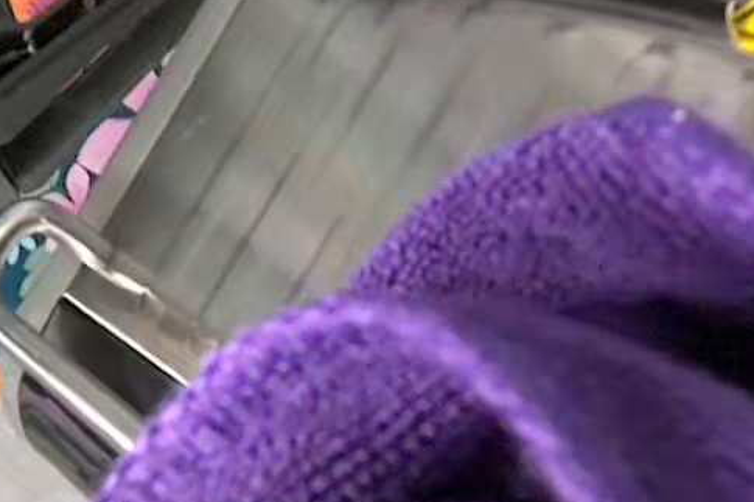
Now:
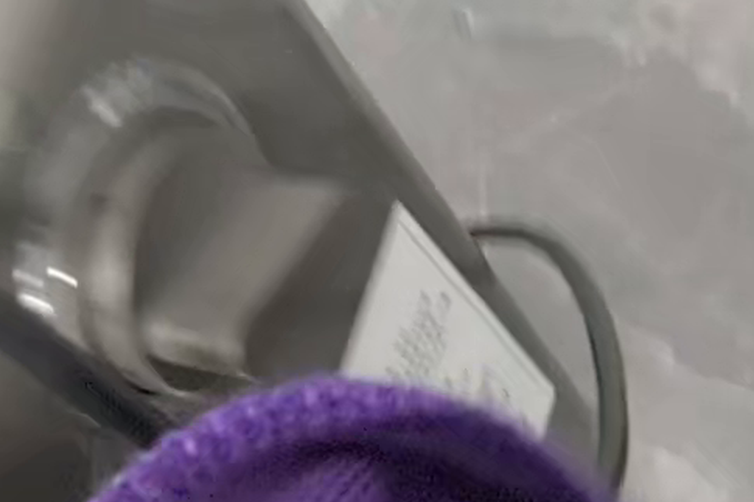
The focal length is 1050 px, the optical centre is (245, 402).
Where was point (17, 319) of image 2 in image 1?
out of view
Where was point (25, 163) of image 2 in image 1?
out of view
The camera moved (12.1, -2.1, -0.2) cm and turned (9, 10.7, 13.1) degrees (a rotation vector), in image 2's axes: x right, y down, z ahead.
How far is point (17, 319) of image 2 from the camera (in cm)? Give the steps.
Same point in image 1: out of view, so can't triangulate
Depth ≈ 14.6 cm
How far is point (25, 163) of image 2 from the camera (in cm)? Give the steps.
Same point in image 1: out of view, so can't triangulate
Depth ≈ 15.1 cm
